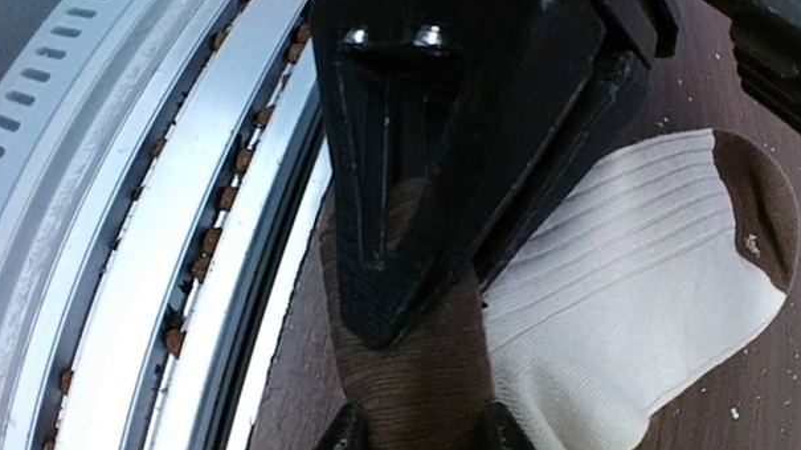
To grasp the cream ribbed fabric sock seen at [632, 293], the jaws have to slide right.
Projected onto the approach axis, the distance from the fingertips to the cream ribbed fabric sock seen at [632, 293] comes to 40 millimeters.
